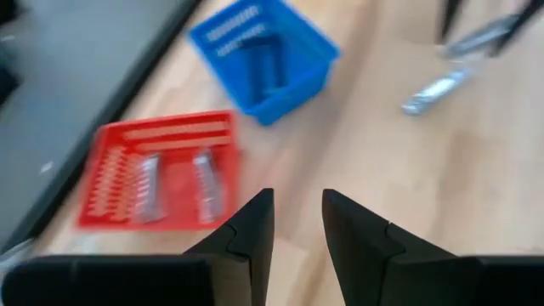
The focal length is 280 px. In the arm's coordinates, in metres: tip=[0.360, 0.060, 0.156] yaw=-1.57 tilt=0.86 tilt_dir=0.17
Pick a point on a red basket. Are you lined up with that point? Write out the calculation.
Red basket: at (174, 136)
Spot straight below the gripper: (321, 260)
Error right in the picture ≈ -0.148 m
Error up in the picture ≈ 0.128 m
Picture right, in the arm's axes = (cos(yaw), sin(yaw)) = (cos(-1.57), sin(-1.57)) = (0.001, -1.000)
Picture up, in the arm's axes = (-sin(yaw), cos(yaw)) = (1.000, 0.001)
Move = error right × picture right + error up × picture up = -0.148 × (0.001, -1.000) + 0.128 × (1.000, 0.001) = (0.128, 0.148) m
Goal = tip + move = (0.360, 0.060) + (0.128, 0.148) = (0.488, 0.208) m
Distance to move = √(0.128² + 0.148²) = 0.196 m
Lined up (within 0.02 m)? 0.196 ≥ 0.02, so no
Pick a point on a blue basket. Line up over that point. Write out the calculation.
Blue basket: at (253, 18)
Spot straight below the gripper: (321, 260)
Error right in the picture ≈ -0.061 m
Error up in the picture ≈ 0.289 m
Picture right, in the arm's axes = (cos(yaw), sin(yaw)) = (cos(-1.57), sin(-1.57)) = (0.001, -1.000)
Picture up, in the arm's axes = (-sin(yaw), cos(yaw)) = (1.000, 0.001)
Move = error right × picture right + error up × picture up = -0.061 × (0.001, -1.000) + 0.289 × (1.000, 0.001) = (0.289, 0.061) m
Goal = tip + move = (0.360, 0.060) + (0.289, 0.061) = (0.649, 0.121) m
Distance to move = √(0.289² + 0.061²) = 0.295 m
Lined up before moving (within 0.02 m)? 0.295 ≥ 0.02, so no
